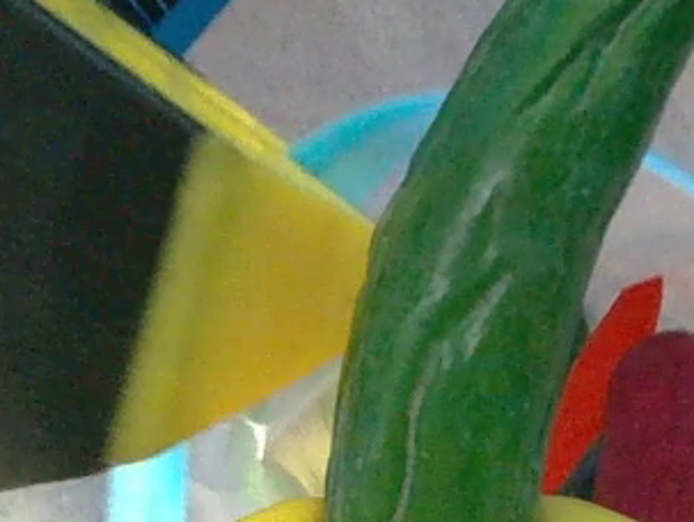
Relative to the camera, point (255, 234) sits at a depth of 9.0 cm.
Relative to the camera, point (3, 271) sits at a depth of 8.3 cm.
In this photo, of point (280, 376) and point (424, 46), the one closer to the camera is point (280, 376).
Along the camera's viewing axis, point (314, 303) is 10.2 cm out.
Straight-line distance, point (424, 46) to point (314, 303): 45.1 cm.
Point (271, 211) lies at a distance from point (3, 271) of about 2.5 cm.
